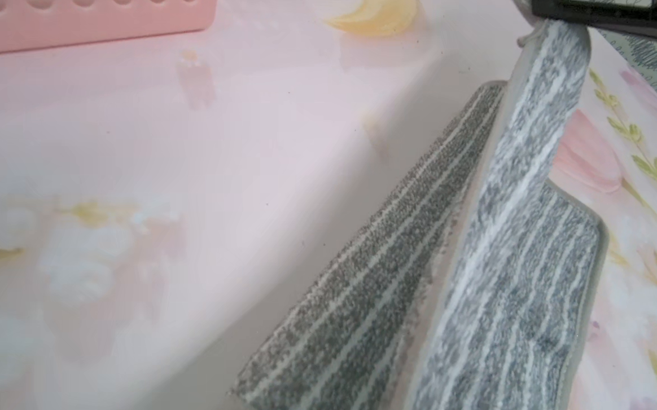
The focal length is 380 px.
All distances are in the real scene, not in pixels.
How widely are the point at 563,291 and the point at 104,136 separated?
24.5 centimetres

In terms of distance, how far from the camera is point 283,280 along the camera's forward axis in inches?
6.50

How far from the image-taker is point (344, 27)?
0.886 ft

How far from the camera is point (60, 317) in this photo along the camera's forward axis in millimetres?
137

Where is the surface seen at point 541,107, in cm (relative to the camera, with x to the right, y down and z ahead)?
(13.0, -5.5, 21.9)

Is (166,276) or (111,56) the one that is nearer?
(166,276)

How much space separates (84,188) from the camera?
0.162 metres

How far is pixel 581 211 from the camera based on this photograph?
0.249m

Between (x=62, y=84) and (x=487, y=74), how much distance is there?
279 millimetres

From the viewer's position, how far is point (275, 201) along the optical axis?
0.184 meters

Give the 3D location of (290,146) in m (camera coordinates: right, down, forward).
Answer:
(-0.018, -0.027, 0.203)

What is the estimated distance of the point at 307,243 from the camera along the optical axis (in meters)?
0.178

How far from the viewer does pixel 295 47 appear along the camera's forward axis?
9.55 inches

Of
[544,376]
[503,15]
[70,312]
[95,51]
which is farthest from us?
[503,15]

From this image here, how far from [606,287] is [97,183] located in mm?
287

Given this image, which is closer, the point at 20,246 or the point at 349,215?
the point at 20,246

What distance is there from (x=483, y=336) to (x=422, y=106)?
14.9 centimetres

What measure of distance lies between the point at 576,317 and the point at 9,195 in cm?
26.8

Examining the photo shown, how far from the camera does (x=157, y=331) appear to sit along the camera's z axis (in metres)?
0.143

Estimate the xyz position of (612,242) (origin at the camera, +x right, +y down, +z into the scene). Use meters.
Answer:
(0.210, 0.026, 0.252)

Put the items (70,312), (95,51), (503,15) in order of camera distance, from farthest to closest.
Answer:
(503,15), (95,51), (70,312)

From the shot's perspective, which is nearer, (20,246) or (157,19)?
(20,246)

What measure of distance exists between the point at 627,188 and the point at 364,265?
0.911 feet
